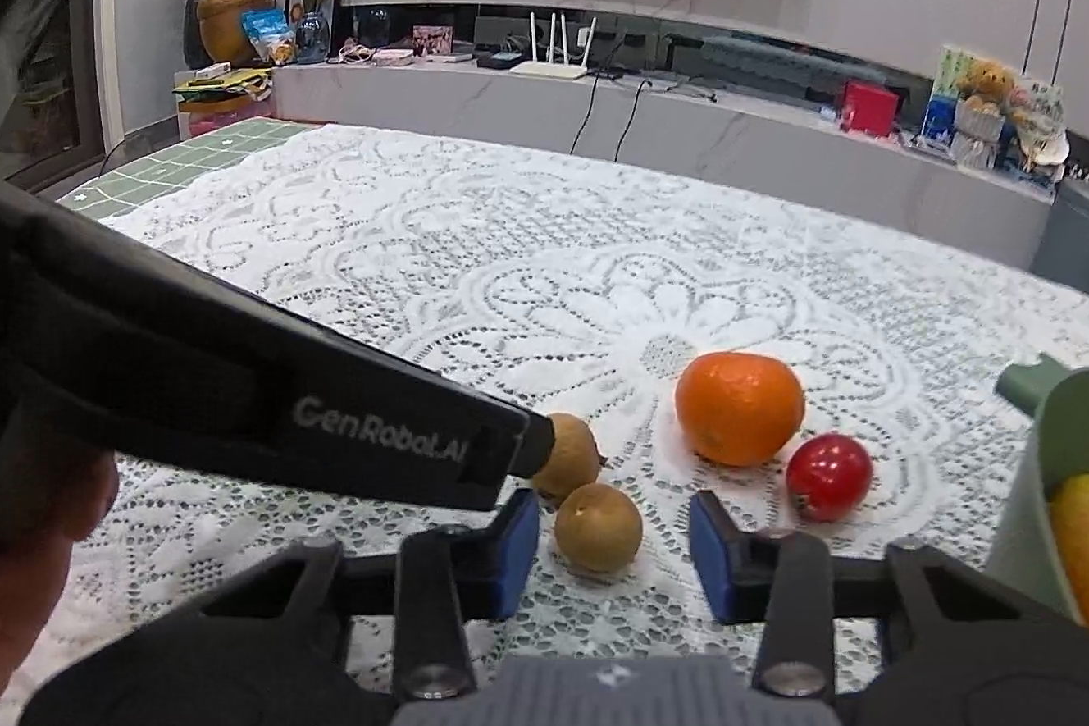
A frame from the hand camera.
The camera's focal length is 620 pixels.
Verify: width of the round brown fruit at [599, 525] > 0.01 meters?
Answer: yes
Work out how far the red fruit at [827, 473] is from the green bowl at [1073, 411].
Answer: roughly 0.087 meters
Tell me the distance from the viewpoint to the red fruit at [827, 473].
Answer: roughly 0.198 meters
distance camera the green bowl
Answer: roughly 0.153 meters
